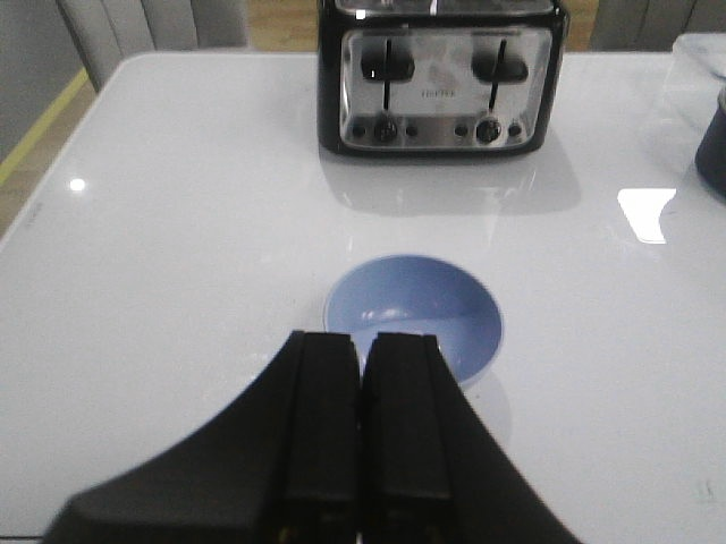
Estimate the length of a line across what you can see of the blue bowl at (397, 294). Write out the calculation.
Physical size ≈ 13.3 cm
Opposite edges: (328, 297), (502, 332)
Size in the image = √((502 − 328)² + (332 − 297)²) = 177 px
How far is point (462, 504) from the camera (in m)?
0.069
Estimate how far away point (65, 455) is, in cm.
39.6
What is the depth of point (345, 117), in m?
0.611
